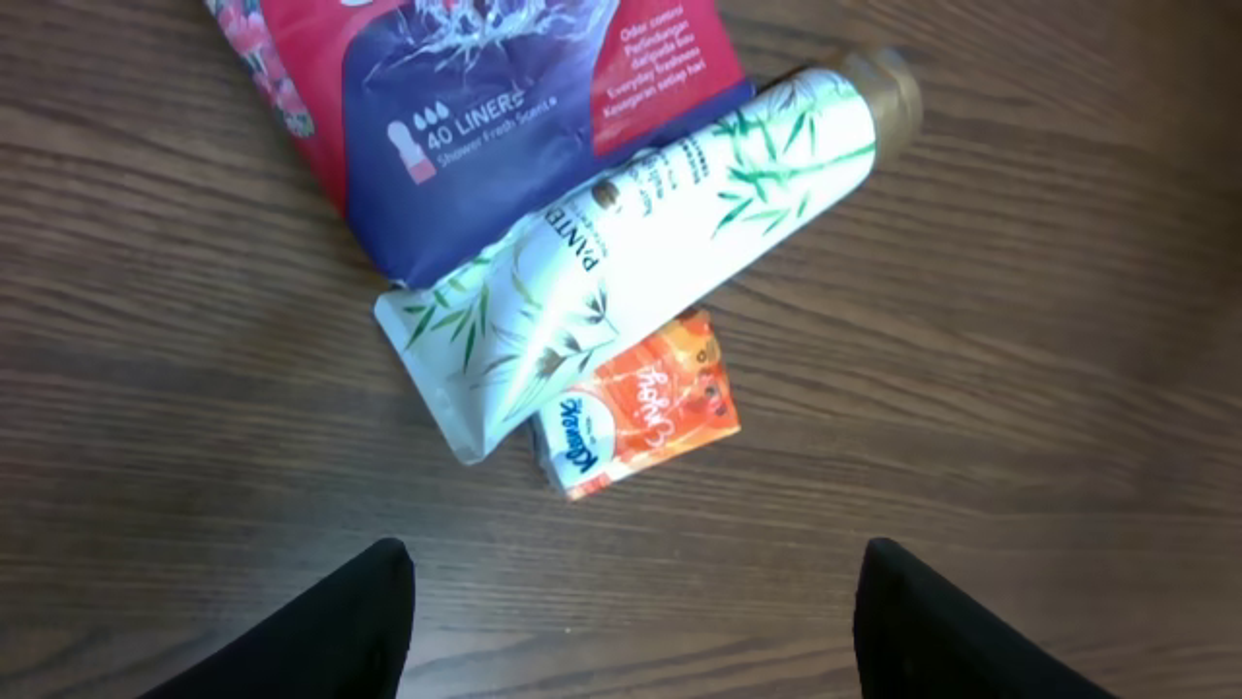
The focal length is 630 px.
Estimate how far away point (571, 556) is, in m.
0.263
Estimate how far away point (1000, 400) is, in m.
0.332
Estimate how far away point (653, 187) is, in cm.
20.3
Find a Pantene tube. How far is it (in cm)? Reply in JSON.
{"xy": [610, 259], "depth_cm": 20.0}
